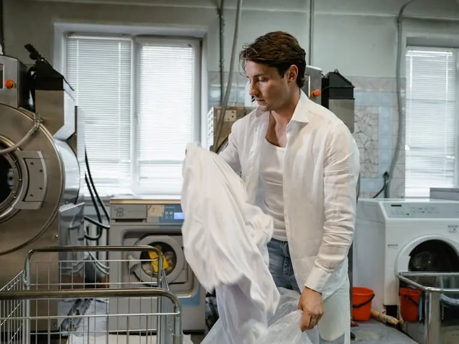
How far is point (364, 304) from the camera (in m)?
2.557
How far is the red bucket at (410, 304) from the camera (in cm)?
241.6
